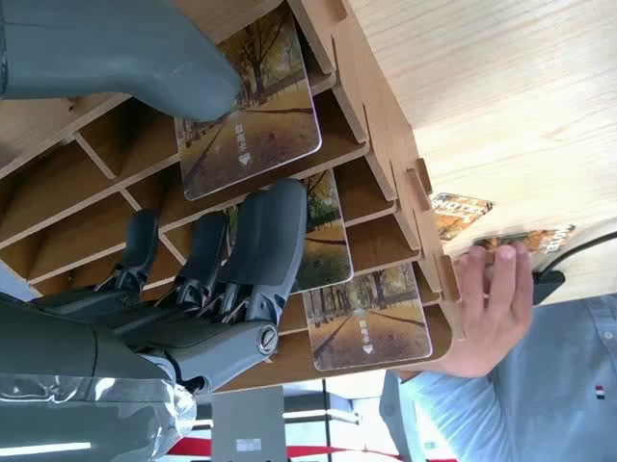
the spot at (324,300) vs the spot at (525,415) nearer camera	the spot at (324,300)
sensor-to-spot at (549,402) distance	24in
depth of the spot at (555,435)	23in
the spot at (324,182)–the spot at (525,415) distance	23in
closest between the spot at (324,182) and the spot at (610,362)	the spot at (324,182)
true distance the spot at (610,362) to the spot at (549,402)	4in
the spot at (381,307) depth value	7in
